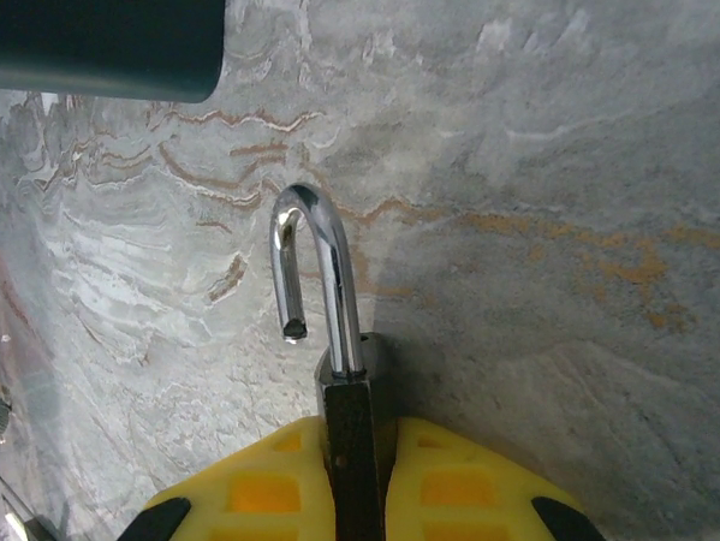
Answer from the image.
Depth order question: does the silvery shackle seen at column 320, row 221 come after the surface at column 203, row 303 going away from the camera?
No.
